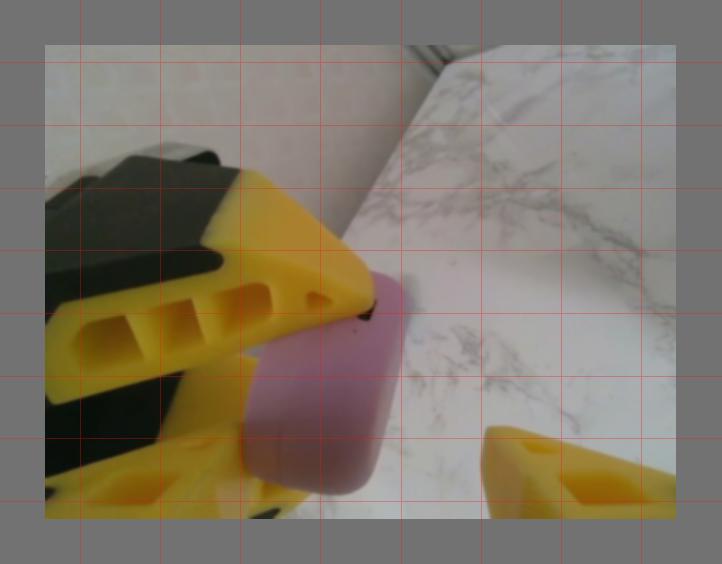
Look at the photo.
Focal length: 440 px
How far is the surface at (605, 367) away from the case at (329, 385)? 0.221 metres.
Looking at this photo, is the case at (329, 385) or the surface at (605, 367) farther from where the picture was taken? The surface at (605, 367).
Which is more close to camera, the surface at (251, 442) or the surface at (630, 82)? The surface at (251, 442).
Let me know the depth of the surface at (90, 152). 0.502 metres.
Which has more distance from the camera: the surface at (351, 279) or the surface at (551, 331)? The surface at (551, 331).
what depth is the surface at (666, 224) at 0.256 metres.
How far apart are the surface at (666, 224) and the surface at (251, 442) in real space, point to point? 0.276 metres.
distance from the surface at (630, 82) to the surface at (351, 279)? 0.358 metres.
